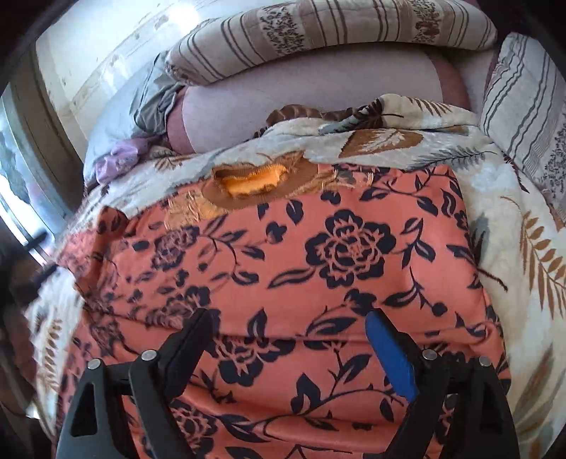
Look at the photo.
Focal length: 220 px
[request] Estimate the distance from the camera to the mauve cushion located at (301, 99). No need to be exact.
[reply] 38 centimeters
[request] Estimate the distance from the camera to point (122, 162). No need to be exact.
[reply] 47 centimeters
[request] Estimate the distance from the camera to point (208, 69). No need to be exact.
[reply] 33 centimeters
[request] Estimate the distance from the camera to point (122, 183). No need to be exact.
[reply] 50 centimeters
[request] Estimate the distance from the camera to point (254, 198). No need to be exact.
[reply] 26 centimeters
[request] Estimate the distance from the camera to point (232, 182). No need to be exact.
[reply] 29 centimeters
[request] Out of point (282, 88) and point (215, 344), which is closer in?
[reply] point (215, 344)
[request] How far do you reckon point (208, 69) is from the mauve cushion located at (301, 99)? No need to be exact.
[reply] 22 centimeters
